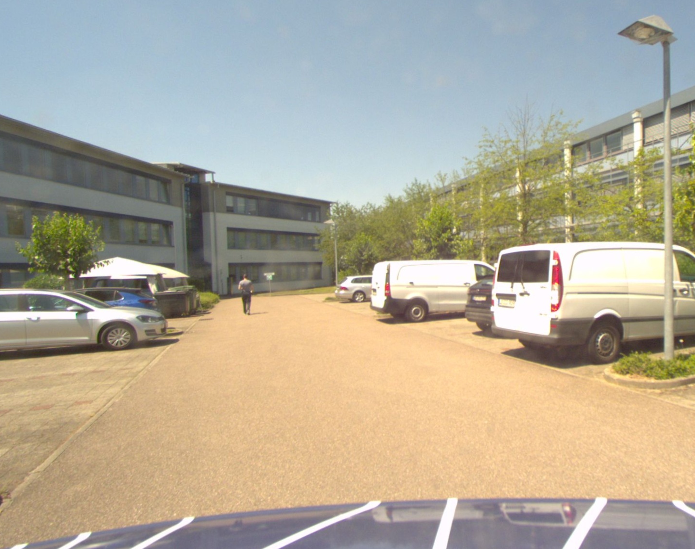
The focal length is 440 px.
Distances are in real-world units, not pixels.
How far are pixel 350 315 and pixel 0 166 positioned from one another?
64.0ft

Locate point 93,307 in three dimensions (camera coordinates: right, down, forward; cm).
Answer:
(-586, 81, 1255)

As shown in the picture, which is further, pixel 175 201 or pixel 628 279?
pixel 175 201

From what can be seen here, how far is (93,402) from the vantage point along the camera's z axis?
734cm

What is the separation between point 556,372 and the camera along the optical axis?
20.4 ft

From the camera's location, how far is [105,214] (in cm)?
3189

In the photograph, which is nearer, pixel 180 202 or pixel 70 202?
pixel 70 202

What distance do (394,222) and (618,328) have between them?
93.2 ft

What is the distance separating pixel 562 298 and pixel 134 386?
6939 mm

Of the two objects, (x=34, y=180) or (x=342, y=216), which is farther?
(x=342, y=216)

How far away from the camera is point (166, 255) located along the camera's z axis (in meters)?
38.6

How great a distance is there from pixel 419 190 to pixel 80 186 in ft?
71.3

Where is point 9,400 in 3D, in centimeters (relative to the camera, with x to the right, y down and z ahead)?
(-478, 188, 793)

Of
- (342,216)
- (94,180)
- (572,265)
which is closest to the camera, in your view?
(572,265)

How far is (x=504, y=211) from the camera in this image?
842 inches

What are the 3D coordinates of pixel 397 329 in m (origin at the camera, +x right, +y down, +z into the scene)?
(1.56, 1.59, 12.73)

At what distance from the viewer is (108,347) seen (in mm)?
11401

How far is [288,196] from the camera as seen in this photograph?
48.6 m

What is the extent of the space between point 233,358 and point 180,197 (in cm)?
3158

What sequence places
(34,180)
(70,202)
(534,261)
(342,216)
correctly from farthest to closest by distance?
(342,216) > (70,202) > (34,180) > (534,261)

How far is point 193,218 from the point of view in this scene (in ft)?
139

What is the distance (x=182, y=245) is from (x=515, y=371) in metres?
35.9

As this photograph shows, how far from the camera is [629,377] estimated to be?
15.4 feet
